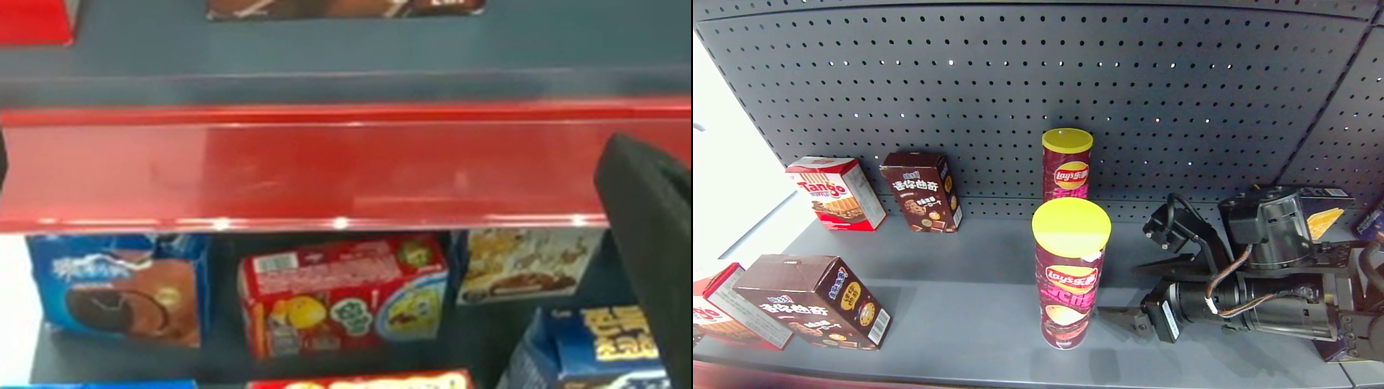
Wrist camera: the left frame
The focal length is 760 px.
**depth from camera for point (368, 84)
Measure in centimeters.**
around 22.9 centimeters

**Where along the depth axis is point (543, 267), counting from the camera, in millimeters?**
around 632 millimeters

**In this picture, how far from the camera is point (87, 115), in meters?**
around 0.218 meters

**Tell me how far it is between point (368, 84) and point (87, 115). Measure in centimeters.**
around 8.4 centimeters

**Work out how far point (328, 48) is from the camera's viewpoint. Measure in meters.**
around 0.236 meters

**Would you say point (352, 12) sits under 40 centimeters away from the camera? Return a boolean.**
true

